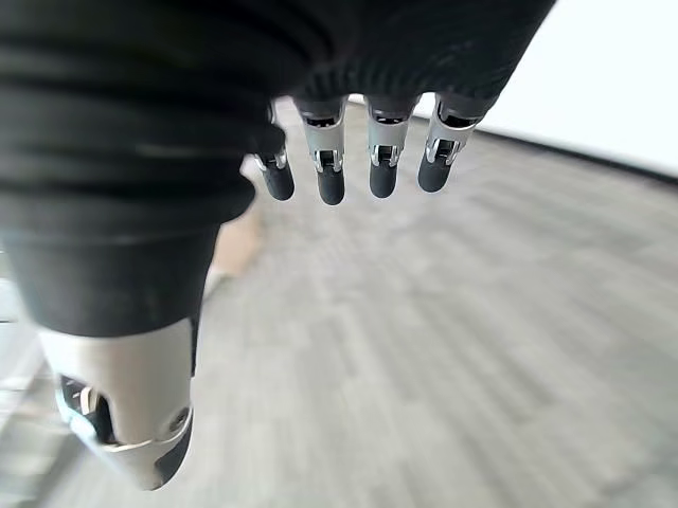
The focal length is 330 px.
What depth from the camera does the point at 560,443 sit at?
59.7 cm

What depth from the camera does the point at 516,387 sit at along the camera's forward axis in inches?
27.21

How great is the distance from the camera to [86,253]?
0.155 feet

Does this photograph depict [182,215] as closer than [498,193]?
Yes

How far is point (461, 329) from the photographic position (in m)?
0.841

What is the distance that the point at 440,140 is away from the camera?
0.133 m

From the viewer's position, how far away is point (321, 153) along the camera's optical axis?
0.154 metres

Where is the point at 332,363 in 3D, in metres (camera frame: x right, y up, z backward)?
(0.031, -0.313, -1.108)

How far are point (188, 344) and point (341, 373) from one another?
1.036m

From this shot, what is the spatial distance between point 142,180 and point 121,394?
0.041 metres

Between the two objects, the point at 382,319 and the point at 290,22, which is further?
the point at 382,319

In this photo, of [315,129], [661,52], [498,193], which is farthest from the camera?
[498,193]

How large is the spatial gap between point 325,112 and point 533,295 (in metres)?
0.834

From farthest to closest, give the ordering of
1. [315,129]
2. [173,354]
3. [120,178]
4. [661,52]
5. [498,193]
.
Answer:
[498,193], [661,52], [315,129], [173,354], [120,178]

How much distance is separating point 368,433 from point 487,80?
36.50 inches

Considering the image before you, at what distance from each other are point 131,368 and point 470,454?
0.795 meters

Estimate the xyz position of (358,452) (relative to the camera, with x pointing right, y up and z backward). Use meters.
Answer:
(0.092, -0.470, -0.858)

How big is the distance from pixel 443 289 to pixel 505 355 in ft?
0.836

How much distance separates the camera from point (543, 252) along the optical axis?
0.811 m

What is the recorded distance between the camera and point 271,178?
0.157 meters

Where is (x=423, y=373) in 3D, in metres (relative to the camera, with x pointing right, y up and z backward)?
(0.255, -0.263, -0.849)

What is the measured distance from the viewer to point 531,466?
60.9cm

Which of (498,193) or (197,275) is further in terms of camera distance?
(498,193)
